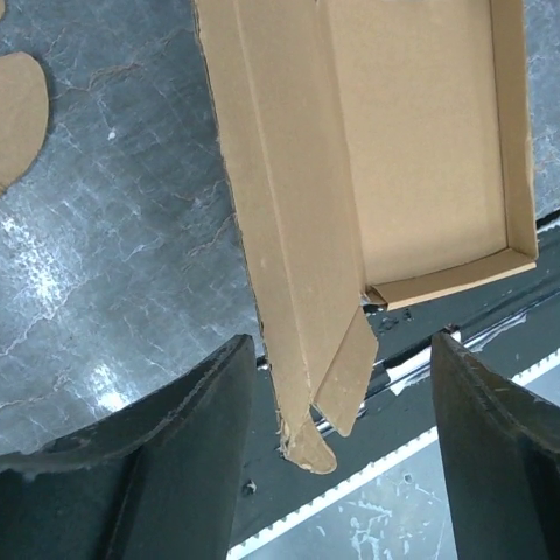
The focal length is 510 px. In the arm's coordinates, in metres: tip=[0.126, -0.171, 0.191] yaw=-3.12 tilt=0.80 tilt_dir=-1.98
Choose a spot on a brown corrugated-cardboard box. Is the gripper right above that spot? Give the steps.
Brown corrugated-cardboard box: pixel (371, 88)
Going straight down, the gripper lands at: (289, 309)
Error right in the image ~ 0.100 m
Error up in the image ~ 0.113 m
Image right, in the arm's axes = (cos(yaw), sin(yaw)) = (cos(-3.12), sin(-3.12)) = (-1.000, -0.022)
Image up, in the arm's axes = (-sin(yaw), cos(yaw)) = (0.022, -1.000)
Move = error right * image right + error up * image up = 0.100 * (-1.000, -0.022) + 0.113 * (0.022, -1.000) = (-0.098, -0.115) m
Goal = tip + move = (0.126, -0.171) + (-0.098, -0.115) = (0.028, -0.286) m
Length of the move = sqrt((-0.098)**2 + (-0.115)**2) = 0.151 m
Lined up (within 0.02 m)? 0.151 >= 0.02, so no
